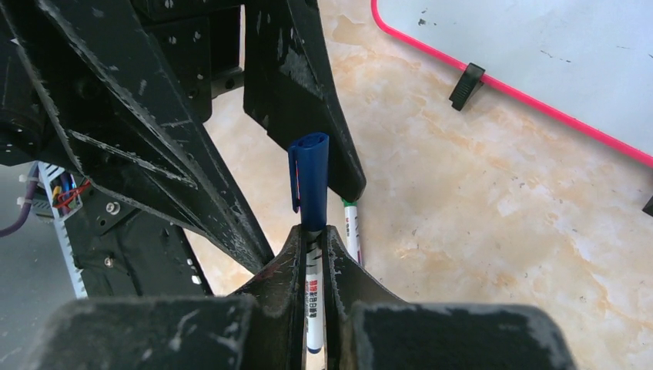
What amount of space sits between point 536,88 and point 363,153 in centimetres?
13.7

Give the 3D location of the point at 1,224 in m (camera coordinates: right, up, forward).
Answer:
(-0.384, -0.044, 0.389)

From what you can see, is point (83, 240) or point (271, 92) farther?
point (83, 240)

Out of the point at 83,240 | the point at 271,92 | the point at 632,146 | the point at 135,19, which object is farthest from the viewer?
the point at 83,240

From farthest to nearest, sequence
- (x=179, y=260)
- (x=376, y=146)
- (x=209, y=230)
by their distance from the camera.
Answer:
1. (x=179, y=260)
2. (x=376, y=146)
3. (x=209, y=230)

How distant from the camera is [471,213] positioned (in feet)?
0.844

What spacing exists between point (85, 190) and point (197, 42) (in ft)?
1.022

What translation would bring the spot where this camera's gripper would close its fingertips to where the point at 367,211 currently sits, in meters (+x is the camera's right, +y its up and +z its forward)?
(0.038, 0.000, 0.130)

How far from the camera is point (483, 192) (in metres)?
0.258

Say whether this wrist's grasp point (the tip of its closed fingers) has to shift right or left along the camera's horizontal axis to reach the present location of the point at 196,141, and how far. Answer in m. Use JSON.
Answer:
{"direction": "left", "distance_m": 0.033}

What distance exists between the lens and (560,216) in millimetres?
240

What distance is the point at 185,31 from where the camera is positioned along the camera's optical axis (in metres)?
0.120

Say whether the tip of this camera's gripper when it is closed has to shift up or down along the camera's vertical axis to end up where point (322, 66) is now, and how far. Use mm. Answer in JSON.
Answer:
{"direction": "up", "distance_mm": 67}

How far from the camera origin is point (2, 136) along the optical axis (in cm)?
25.9

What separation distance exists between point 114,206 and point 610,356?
1.400 ft

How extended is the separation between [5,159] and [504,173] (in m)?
0.415

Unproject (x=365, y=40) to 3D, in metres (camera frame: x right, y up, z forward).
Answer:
(0.037, 0.141, 0.318)

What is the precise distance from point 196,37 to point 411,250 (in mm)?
210

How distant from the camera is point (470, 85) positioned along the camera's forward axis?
0.823 ft

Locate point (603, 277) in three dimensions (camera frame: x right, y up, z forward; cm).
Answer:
(18.9, -6.1, 22.5)

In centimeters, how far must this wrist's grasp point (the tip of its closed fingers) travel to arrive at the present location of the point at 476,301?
16.0

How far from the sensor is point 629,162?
0.236m

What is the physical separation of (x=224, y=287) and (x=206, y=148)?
23.4 cm

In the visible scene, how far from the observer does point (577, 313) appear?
224 millimetres

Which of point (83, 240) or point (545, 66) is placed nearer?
point (545, 66)

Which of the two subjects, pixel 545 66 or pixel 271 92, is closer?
pixel 271 92

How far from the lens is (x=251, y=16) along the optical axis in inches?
5.25
